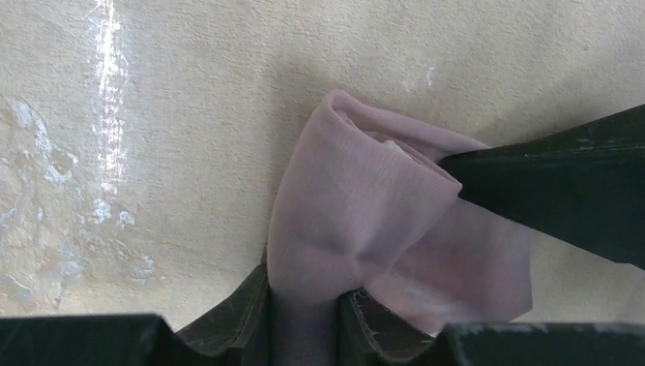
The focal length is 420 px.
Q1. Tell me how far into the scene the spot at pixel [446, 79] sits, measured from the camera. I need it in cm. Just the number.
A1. 13.4

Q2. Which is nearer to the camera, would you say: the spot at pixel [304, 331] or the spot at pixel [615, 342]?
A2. spot at pixel [615, 342]

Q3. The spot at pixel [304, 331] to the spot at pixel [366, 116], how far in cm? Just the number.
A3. 6.5

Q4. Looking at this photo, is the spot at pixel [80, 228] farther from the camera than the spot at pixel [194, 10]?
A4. Yes

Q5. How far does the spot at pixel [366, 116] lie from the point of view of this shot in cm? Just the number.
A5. 12.8

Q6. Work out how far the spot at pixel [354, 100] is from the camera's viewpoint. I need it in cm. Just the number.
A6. 12.8

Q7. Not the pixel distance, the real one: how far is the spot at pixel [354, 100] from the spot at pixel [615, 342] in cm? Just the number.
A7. 10.2

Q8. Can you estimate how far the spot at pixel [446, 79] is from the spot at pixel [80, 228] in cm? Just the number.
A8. 13.0

